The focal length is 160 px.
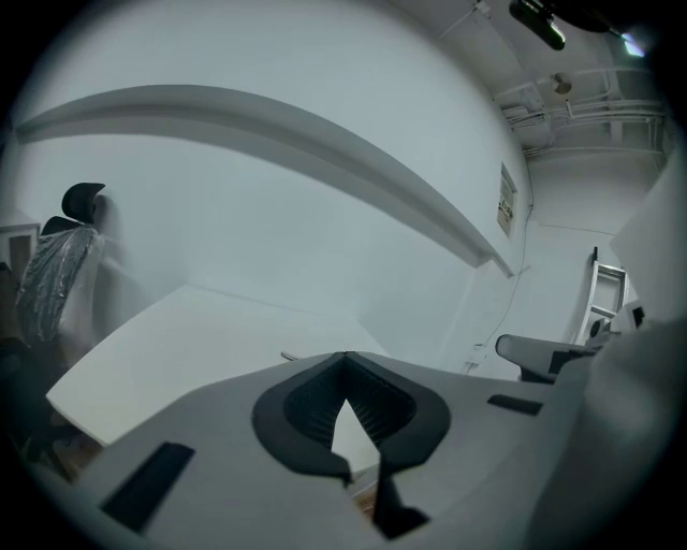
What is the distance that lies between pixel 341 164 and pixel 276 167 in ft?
0.886

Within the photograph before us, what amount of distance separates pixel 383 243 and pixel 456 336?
3.620ft

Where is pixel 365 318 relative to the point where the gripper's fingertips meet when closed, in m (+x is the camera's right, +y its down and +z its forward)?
(0.103, 0.185, 0.729)

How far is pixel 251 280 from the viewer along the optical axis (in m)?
0.603

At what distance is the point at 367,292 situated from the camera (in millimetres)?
804

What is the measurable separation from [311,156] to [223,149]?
352mm

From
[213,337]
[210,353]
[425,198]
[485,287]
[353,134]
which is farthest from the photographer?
[485,287]

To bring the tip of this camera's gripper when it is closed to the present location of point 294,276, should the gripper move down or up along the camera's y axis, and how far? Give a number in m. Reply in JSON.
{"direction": "up", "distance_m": 0.041}

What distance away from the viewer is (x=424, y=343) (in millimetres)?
1090

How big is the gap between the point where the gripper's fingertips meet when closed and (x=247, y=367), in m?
0.360

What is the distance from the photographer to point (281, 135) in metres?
0.507

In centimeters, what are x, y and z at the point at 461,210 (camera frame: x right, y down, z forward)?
(60.8, -33.2, 71.0)

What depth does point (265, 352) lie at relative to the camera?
1.301 ft

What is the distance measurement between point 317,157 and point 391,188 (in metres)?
0.373

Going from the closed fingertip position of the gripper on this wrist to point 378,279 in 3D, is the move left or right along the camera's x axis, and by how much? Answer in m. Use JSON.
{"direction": "right", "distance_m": 0.163}

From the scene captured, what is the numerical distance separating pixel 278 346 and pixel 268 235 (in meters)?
0.404

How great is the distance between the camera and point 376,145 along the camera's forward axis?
484 millimetres

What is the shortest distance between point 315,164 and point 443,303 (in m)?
1.175

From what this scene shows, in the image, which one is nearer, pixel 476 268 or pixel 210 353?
pixel 210 353

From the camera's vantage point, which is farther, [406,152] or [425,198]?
[425,198]

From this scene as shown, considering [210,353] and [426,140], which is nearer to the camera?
[210,353]

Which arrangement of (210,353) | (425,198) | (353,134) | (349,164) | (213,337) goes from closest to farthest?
(210,353), (213,337), (353,134), (349,164), (425,198)

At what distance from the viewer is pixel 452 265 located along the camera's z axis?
1.011 meters

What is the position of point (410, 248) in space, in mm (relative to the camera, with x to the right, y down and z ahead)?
(358, -135, 840)

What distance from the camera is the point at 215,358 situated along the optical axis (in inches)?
11.71

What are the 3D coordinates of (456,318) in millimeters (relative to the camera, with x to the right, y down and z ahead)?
(947, 381, 1188)

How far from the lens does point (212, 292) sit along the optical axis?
55.3 cm
